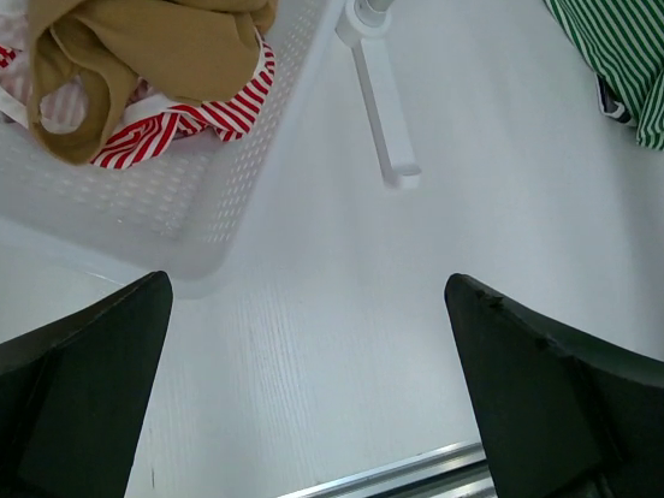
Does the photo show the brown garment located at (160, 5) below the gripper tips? no
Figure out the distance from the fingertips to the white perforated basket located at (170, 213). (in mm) roughly 292 mm
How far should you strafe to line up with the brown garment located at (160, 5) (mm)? 104 mm left
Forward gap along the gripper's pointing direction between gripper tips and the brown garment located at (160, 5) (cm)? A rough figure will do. roughly 23 cm
